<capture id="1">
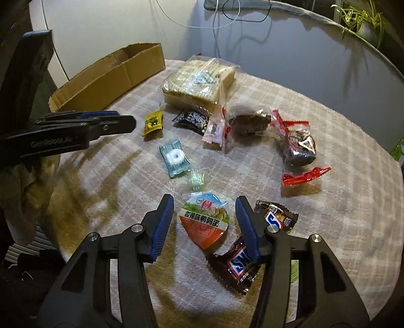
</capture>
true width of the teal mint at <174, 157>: 23 millimetres
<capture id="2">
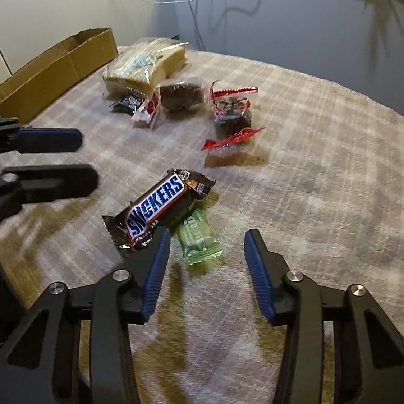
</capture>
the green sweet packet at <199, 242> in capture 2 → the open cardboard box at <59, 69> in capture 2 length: 351 millimetres
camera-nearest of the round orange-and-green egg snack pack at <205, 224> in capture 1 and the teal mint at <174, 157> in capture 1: the round orange-and-green egg snack pack
